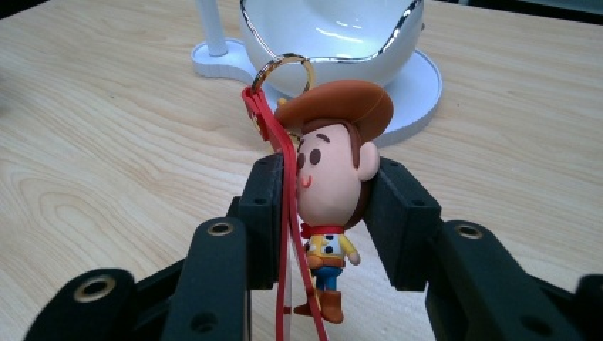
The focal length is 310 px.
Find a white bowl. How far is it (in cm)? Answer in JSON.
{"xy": [354, 36], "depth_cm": 27.4}
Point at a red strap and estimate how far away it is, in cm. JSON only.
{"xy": [273, 132], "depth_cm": 10.6}
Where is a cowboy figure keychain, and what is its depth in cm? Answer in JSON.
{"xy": [337, 115], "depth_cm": 9.8}
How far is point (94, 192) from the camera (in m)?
0.233
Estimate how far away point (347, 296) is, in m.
0.173
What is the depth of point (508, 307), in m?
0.049
